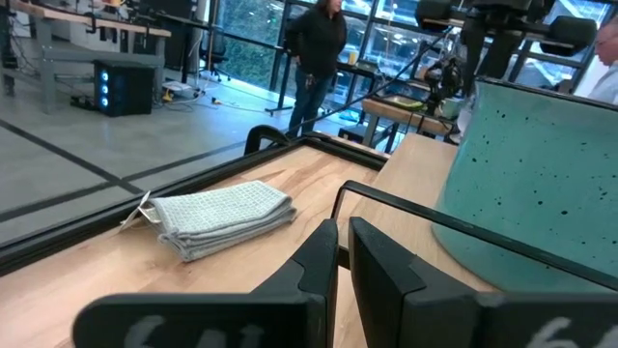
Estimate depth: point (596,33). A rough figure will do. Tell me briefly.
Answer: About 0.3 meters.
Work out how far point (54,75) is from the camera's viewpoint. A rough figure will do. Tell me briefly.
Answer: Looks like 2.8 meters.
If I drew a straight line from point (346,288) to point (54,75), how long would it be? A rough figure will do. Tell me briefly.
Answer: About 3.5 meters.
